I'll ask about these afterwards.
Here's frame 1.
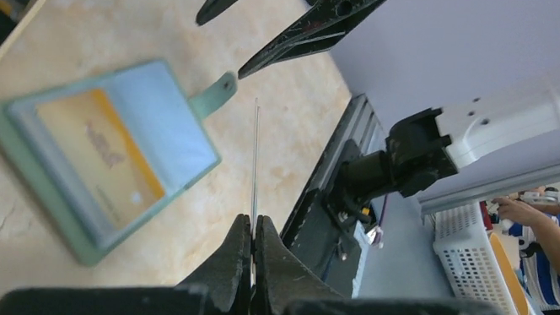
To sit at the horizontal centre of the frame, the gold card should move right.
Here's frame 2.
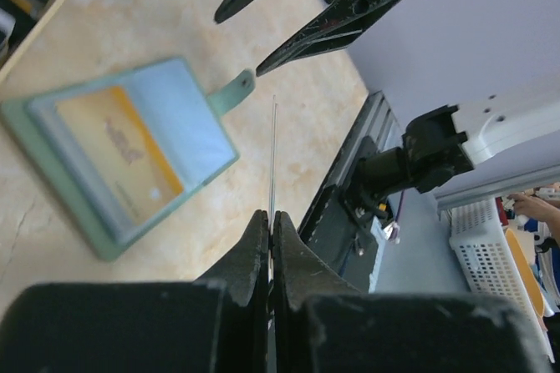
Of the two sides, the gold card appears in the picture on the left.
